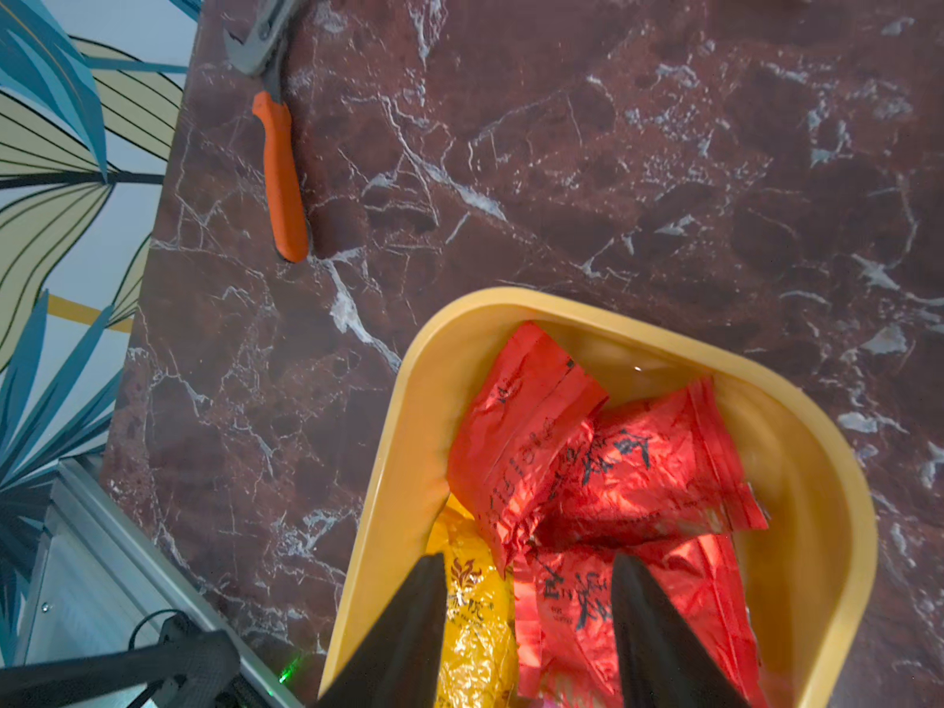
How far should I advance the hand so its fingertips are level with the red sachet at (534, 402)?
About 0.075 m.

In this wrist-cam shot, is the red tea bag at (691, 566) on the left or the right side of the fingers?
Right.

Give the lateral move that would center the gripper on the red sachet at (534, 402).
0.002 m right.

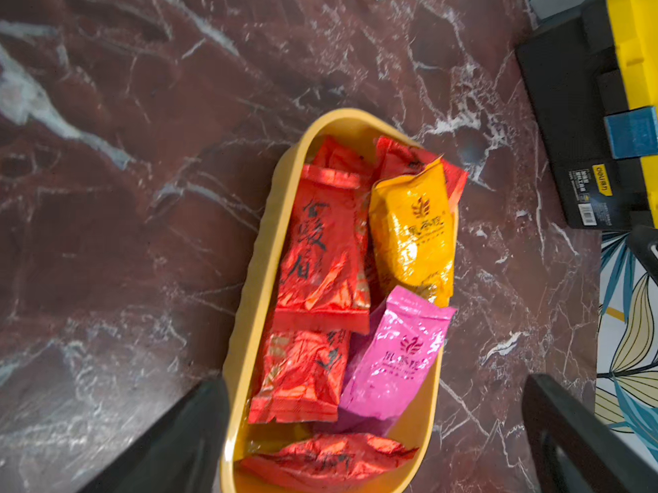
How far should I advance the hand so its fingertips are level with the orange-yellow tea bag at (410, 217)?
About 0.125 m.

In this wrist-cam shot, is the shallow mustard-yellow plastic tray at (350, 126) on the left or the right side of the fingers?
Left.

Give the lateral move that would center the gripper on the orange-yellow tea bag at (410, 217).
0.024 m right.

